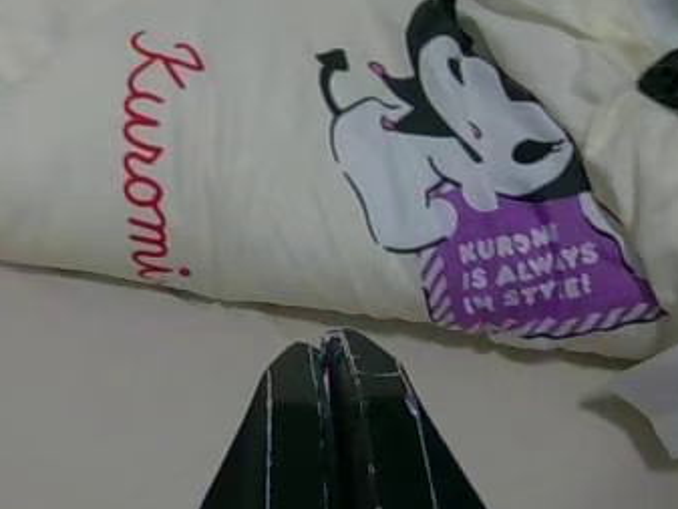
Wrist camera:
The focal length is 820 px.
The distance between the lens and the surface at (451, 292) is 429 mm.
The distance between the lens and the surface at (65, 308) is 467 mm.
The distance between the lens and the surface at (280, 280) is 447 mm.
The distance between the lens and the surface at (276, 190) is 435 mm.
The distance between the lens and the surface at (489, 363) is 471 mm.
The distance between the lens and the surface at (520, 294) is 424 mm.
